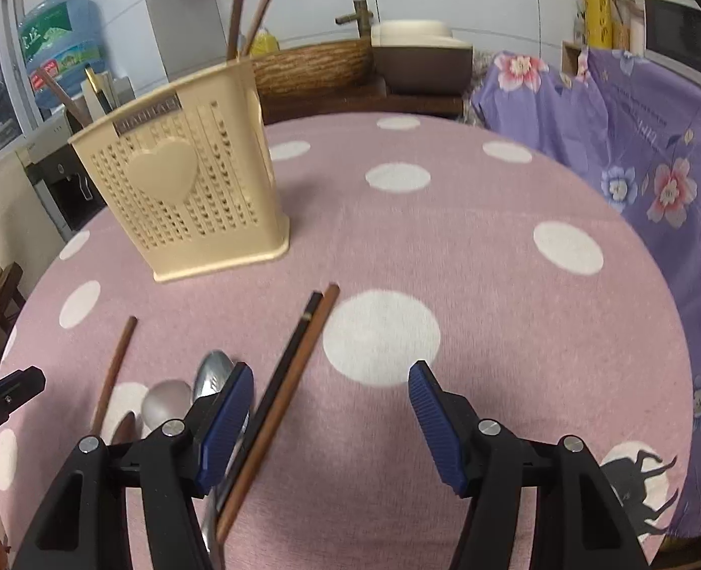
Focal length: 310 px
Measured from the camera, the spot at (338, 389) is 16.3 cm away.
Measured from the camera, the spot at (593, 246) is 21.5 cm away.
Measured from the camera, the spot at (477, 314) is 18.6 cm away.
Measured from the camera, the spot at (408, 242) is 24.0 cm away.
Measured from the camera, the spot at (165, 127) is 15.1 cm away.
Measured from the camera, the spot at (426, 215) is 26.4 cm away.
